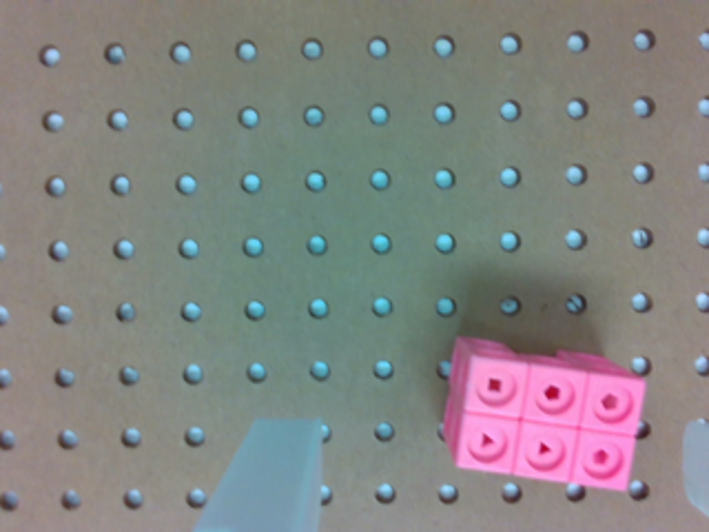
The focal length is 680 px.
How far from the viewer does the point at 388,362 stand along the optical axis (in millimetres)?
270

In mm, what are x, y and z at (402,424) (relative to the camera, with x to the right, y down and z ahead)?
(18, 64, 272)

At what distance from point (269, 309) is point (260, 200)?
1.69 inches

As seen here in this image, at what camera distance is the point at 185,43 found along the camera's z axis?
26.3 cm

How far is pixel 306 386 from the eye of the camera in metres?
0.27

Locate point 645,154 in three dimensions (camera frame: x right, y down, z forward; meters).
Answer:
(0.111, -0.043, 0.264)

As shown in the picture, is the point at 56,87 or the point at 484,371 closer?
the point at 484,371

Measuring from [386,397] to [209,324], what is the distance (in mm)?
76

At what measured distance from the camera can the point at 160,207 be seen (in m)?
0.27

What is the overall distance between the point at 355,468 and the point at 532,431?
0.254 feet

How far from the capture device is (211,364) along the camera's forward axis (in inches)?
10.68

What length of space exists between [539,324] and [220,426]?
13.3cm

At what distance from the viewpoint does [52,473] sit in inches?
10.85

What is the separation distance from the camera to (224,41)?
263mm

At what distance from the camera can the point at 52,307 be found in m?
0.27

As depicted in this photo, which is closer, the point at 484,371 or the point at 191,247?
the point at 484,371

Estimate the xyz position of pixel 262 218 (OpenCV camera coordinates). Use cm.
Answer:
(-3.7, -1.8, 26.7)

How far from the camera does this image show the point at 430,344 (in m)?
0.27

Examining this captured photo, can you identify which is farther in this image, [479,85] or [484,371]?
[479,85]

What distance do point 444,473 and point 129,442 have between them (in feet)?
0.41

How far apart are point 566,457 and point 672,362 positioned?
69 millimetres
